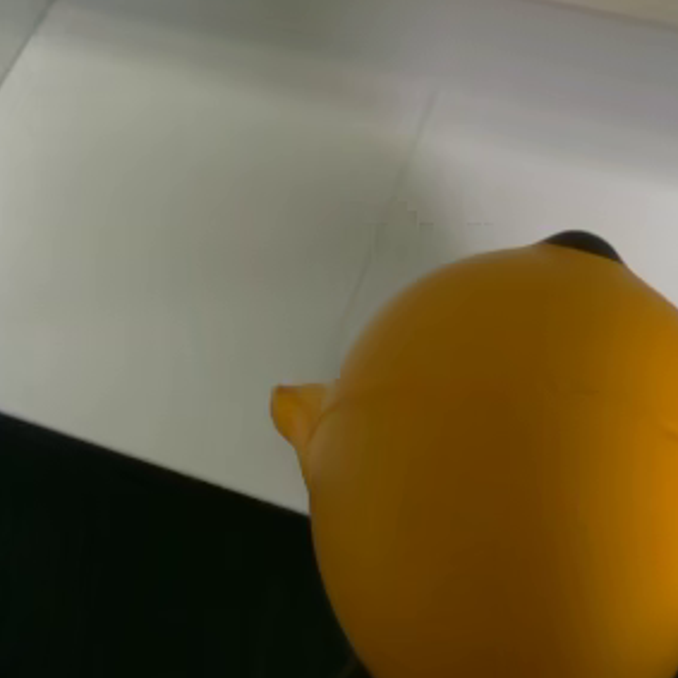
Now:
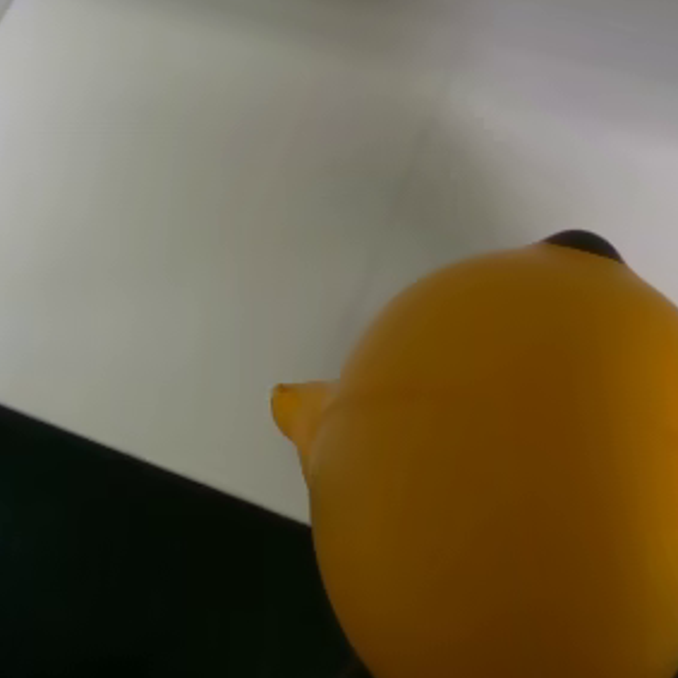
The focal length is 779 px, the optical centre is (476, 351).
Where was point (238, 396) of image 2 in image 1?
[237, 403]
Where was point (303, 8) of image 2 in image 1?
[291, 60]
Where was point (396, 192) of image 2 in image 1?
[378, 220]
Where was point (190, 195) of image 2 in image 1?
[190, 225]
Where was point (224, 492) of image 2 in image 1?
[225, 490]
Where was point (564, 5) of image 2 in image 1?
[524, 57]
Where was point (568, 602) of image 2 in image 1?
moved
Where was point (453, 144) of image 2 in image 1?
[429, 178]
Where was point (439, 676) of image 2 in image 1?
on the gripper
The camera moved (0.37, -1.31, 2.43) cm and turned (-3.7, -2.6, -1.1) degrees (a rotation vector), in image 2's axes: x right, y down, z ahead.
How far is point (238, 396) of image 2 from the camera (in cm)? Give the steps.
In image 1: (237, 403)
Lens distortion: small
Corrected for the turn = (237, 403) rotated by (3.7, 2.6, 1.1) degrees = (275, 348)
Shift in y = 348 - 396 = -48 px
Pixels from centre = 348 - 351 = -3 px
Depth = (focal length · move down - pixels from centre · move ahead) / shift = (779 · (-1.31) - (-3) · 2.43) / (-48) = (-1020.49 - (-7.29)) / (-48) = -1013.2 / (-48) = 21.1 cm
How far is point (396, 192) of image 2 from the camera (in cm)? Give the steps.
In image 1: (378, 220)
Lens distortion: small
Corrected for the turn = (378, 220) rotated by (3.7, 2.6, 1.1) degrees = (416, 167)
Shift in y = 167 - 192 = -25 px
Pixels from centre = 167 - 351 = -184 px
Depth = (focal length · move down - pixels from centre · move ahead) / shift = (779 · (-1.31) - (-184) · 2.43) / (-25) = (-1020.49 - (-447.12)) / (-25) = -573.37 / (-25) = 22.9 cm
